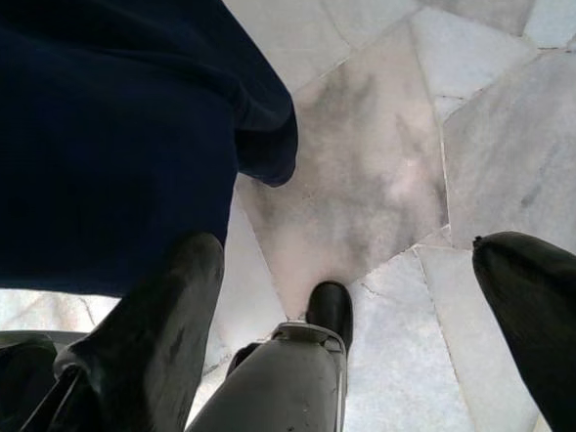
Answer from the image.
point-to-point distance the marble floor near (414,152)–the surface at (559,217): 8.9 inches
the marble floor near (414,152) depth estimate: 23.8 inches
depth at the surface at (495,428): 22.4 inches
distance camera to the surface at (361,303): 23.9 inches
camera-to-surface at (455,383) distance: 22.8 inches
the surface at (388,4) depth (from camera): 24.4 inches
